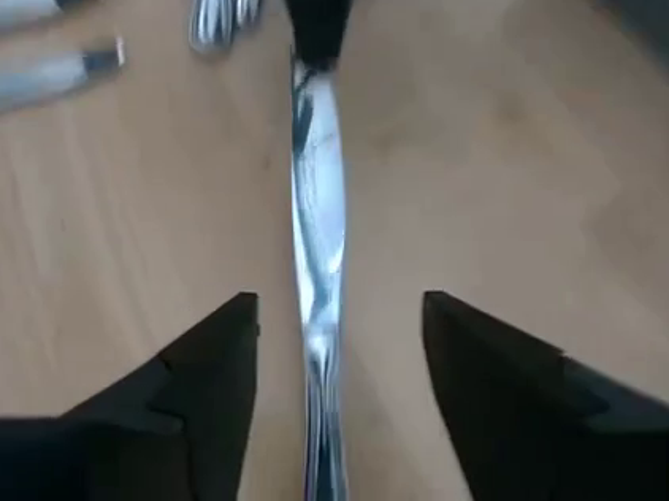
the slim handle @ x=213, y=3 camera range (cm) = 24
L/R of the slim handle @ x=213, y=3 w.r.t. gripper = left
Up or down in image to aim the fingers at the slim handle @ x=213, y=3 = up
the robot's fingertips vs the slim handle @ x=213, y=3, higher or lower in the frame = lower
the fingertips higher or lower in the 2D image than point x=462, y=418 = higher
